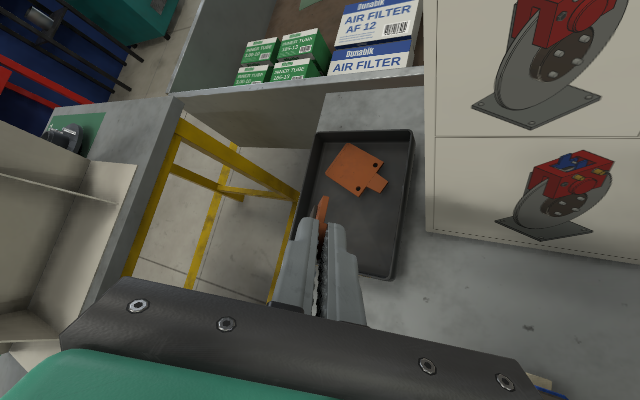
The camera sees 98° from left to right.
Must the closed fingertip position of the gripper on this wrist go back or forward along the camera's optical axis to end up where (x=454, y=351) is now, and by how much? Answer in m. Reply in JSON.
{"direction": "back", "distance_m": 0.088}

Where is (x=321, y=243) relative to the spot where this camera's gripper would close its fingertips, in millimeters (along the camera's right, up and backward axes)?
(1, -3, 11)

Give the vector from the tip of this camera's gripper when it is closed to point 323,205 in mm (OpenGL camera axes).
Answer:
(2, 17, -17)

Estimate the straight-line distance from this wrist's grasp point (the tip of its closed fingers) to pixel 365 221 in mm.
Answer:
236

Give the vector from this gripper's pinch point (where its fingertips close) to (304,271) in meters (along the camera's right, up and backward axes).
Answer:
(-0.006, -0.008, 0.052)

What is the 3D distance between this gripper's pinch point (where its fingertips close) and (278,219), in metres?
1.235

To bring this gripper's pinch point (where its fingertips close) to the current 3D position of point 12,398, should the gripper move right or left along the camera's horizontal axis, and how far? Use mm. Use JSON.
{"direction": "left", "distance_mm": 48}

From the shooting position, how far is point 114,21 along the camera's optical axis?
2.307 metres

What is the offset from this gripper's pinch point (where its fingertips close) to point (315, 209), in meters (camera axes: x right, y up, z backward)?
(-0.003, 0.014, -0.041)

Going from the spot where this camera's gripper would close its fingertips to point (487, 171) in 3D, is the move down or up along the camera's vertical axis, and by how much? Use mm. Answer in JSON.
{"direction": "up", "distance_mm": 47}

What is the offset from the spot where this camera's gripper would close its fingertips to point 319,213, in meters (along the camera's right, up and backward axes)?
(0.000, 0.012, -0.016)

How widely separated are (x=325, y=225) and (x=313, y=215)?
47 mm

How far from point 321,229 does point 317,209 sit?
2.09 inches

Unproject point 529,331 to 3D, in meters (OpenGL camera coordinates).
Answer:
(0.216, -0.136, -0.285)

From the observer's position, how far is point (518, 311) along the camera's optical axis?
29.4 centimetres

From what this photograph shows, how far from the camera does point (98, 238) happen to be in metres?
0.540

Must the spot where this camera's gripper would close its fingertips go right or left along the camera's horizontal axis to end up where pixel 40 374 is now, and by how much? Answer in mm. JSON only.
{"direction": "left", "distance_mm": 48}

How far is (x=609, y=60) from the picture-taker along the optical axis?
17.4cm

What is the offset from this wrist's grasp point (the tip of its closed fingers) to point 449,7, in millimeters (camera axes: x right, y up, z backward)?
(89, 152, -26)
